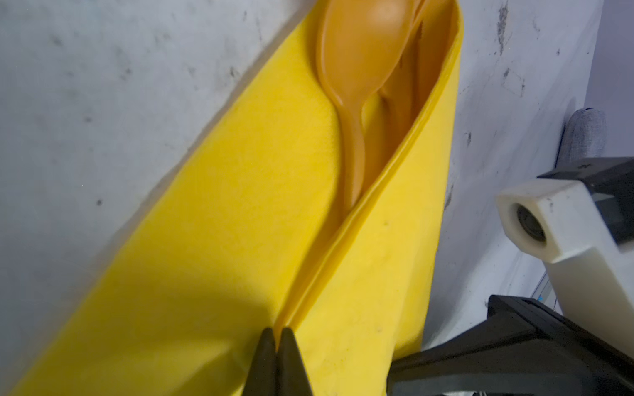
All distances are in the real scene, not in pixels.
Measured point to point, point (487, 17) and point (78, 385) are 24 cm apart.
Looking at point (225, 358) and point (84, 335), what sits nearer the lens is point (84, 335).
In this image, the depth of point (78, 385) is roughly 6 cm.
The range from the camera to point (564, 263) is 16 cm.
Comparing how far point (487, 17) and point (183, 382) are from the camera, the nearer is point (183, 382).
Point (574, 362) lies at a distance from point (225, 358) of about 15 cm.
